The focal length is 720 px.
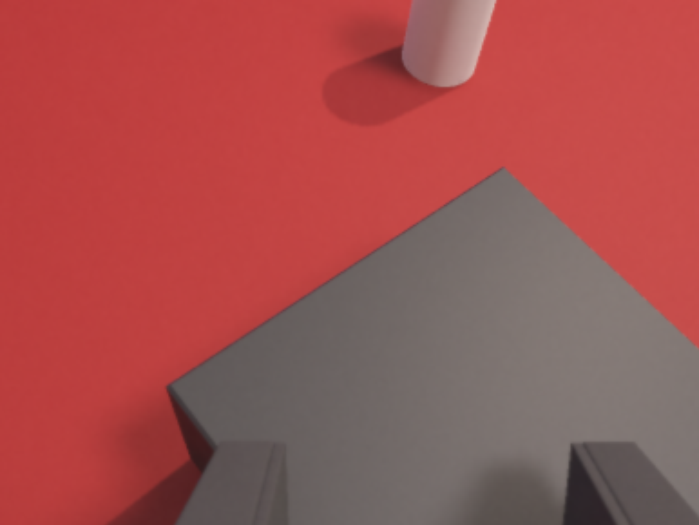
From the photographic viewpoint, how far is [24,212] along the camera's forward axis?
206 mm

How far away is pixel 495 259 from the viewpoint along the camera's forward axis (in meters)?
0.156

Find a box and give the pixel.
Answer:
[469, 486]

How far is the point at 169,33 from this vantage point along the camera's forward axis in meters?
0.248

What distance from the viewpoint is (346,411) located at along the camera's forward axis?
13.4 cm

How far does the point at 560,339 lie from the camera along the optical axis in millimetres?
146

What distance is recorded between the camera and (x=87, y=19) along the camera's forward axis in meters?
0.248

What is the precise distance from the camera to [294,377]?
13.7cm

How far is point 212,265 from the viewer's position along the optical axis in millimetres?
202
